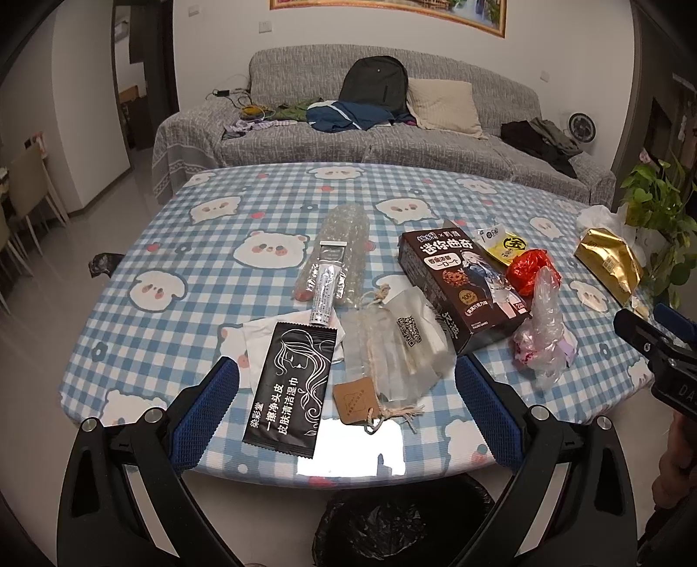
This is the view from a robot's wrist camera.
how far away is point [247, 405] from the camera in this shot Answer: approximately 0.206 m
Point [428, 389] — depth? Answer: approximately 0.224 m
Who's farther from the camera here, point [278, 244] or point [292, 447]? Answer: point [278, 244]
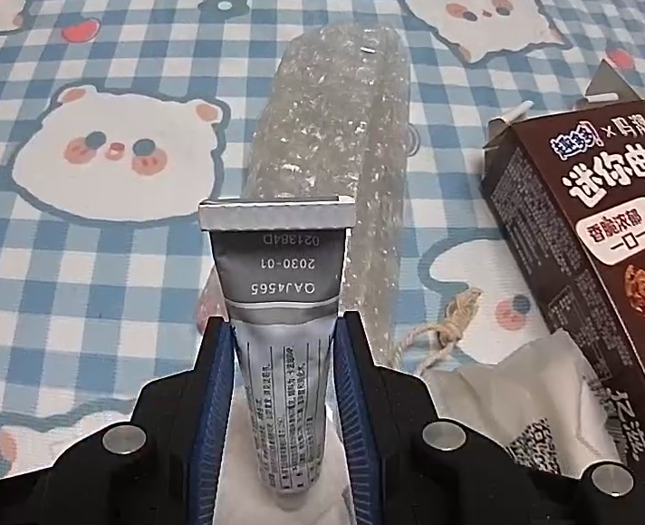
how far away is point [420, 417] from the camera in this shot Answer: approximately 0.086 m
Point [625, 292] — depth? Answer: approximately 0.178 m
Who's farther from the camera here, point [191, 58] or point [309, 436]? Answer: point [191, 58]
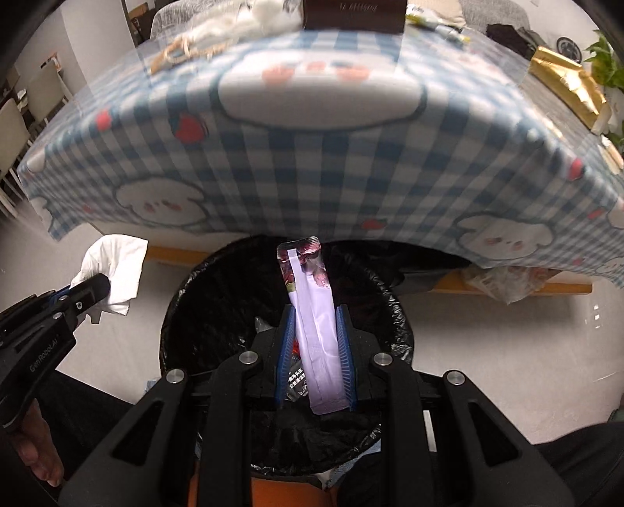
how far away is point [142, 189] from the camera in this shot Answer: approximately 0.165 m
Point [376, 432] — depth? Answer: approximately 0.186 m
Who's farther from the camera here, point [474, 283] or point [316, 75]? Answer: point [474, 283]
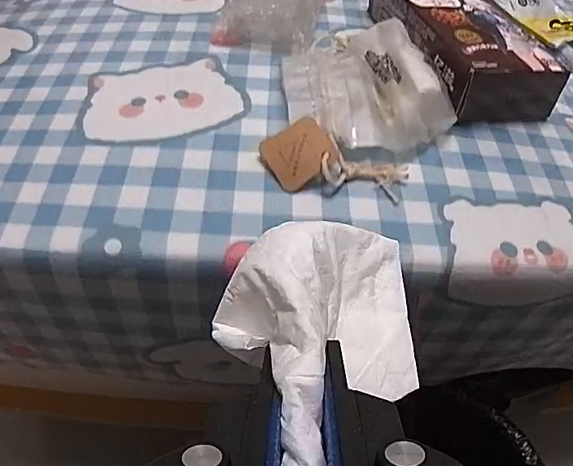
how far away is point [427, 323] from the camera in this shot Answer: approximately 0.275 m
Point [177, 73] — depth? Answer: approximately 0.318 m
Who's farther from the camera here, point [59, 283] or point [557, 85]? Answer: point [557, 85]
